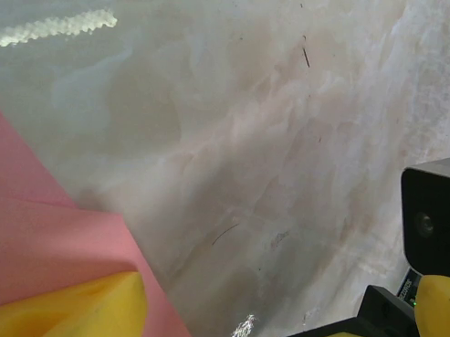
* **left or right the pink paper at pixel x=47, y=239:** left
